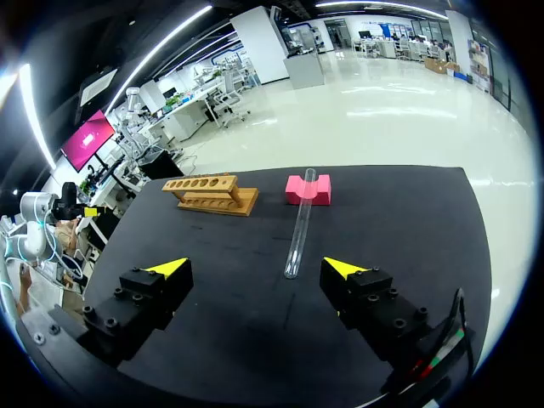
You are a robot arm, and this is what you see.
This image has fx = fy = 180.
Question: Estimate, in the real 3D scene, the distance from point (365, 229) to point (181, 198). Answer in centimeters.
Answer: 45.2 centimeters

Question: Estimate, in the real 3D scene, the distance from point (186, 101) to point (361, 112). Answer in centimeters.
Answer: 361.4 centimeters

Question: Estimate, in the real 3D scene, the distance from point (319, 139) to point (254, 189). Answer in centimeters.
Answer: 173.6 centimeters

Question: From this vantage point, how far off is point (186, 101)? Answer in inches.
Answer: 137.2 inches

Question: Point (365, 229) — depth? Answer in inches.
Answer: 10.0 inches

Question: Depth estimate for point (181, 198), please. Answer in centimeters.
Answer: 47.1 centimeters

